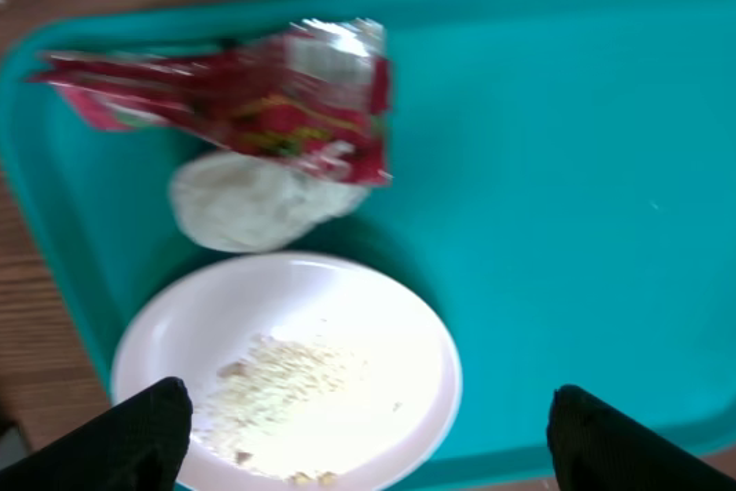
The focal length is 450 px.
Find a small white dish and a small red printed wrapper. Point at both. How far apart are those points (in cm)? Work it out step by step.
Small white dish: at (280, 295), depth ≈ 22.9 cm
Small red printed wrapper: at (283, 98), depth ≈ 17.0 cm
Difference across the image ≈ 8.3 cm
Depth difference = 22.9 - 17.0 = 5.9 cm
Straight-line distance = √(difference across the image² + depth difference²) = √(8.3² + 5.9²) = 10.2 cm
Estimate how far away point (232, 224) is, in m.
0.188
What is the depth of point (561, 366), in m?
0.284
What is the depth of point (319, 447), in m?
0.285
